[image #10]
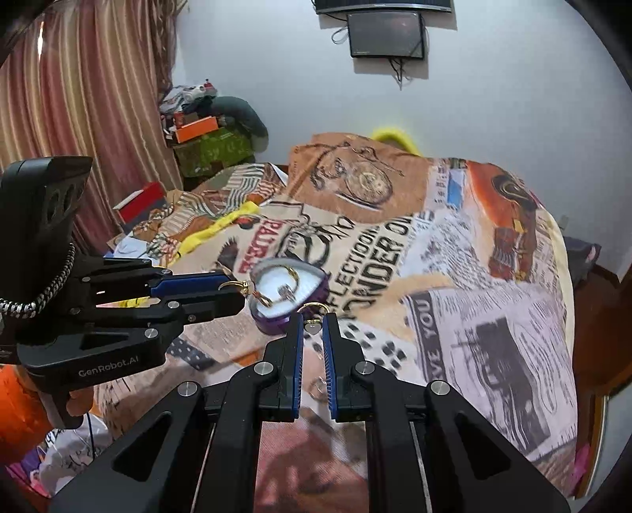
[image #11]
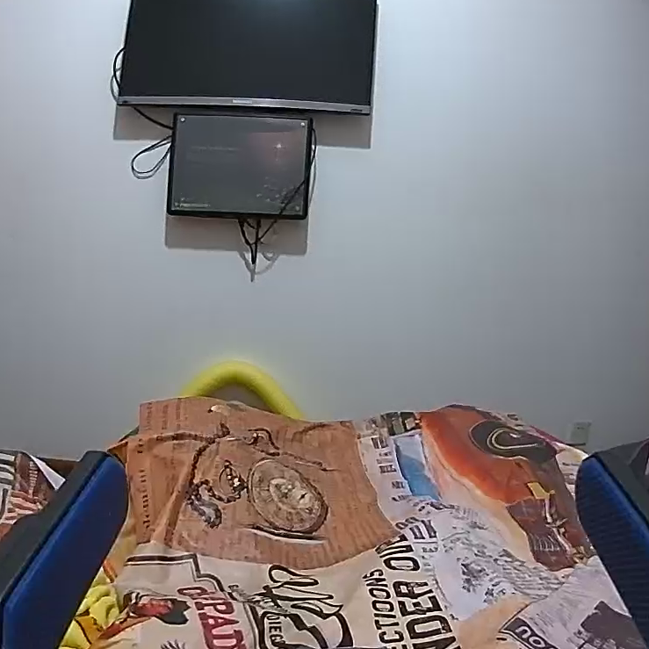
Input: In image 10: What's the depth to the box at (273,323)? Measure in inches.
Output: The camera's distance to the box at (273,323) comes out to 10.4 inches.
